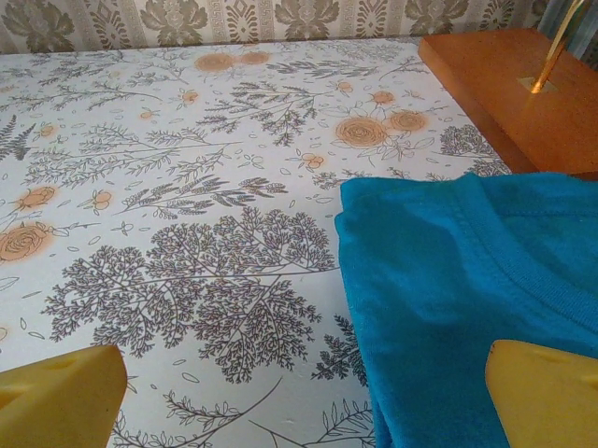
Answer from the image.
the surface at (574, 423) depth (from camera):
66 millimeters.
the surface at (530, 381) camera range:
77 millimeters.
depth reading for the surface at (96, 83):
343 millimeters.
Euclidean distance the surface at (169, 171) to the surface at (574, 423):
252 millimeters.
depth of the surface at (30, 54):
385 millimeters.
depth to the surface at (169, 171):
259 millimeters.
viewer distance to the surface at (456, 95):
315 millimeters.
